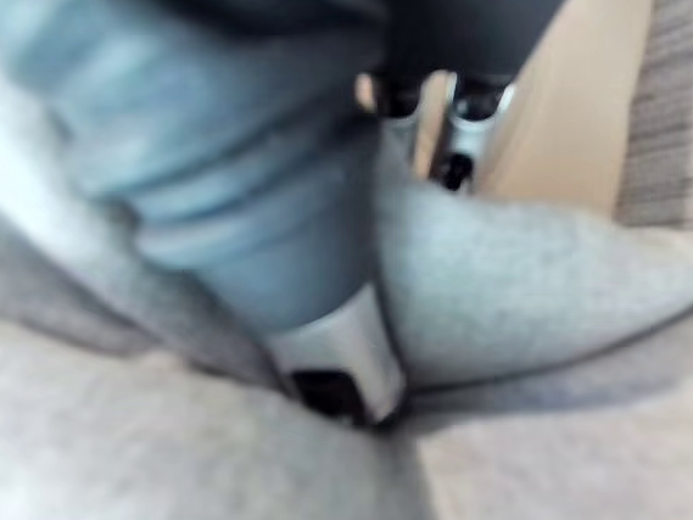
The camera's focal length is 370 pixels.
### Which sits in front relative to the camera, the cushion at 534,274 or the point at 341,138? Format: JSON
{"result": "point at 341,138"}

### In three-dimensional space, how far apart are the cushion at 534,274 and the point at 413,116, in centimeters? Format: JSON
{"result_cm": 5.5}

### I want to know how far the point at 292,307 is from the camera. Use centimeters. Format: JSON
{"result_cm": 7.8}

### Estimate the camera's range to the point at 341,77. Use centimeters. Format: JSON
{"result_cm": 6.7}

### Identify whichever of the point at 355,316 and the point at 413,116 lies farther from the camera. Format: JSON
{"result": "point at 413,116"}

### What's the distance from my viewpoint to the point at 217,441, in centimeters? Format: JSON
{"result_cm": 7.4}

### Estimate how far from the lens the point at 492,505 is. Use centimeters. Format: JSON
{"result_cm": 8.8}

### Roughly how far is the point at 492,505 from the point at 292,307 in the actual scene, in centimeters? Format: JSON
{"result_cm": 6.8}

